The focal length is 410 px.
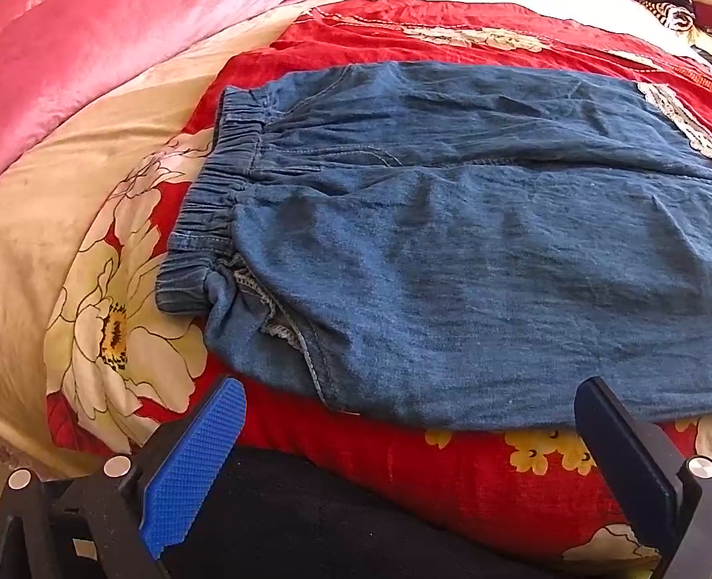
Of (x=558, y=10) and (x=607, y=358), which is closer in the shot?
(x=607, y=358)

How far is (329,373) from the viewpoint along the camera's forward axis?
17.3 cm

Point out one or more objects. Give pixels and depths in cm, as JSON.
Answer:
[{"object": "red floral bedspread", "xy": [482, 31], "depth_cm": 48.7}]

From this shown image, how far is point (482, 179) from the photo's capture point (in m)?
0.24

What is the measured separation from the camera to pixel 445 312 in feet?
0.64

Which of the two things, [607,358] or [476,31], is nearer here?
[607,358]

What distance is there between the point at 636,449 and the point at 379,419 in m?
0.12

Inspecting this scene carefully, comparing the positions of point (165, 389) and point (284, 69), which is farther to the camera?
point (284, 69)

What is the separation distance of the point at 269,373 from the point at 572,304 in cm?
15.5

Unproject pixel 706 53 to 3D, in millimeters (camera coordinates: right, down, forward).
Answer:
(1424, -983, 993)

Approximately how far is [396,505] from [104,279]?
0.22m

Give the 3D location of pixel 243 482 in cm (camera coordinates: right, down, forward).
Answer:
(-5.2, 8.6, 16.3)

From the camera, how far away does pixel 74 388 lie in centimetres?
19.6

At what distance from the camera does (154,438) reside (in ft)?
0.27

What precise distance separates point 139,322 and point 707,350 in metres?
0.32

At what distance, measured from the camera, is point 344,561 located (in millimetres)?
137

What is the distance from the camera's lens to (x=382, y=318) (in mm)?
189

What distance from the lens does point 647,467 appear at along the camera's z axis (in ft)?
0.20
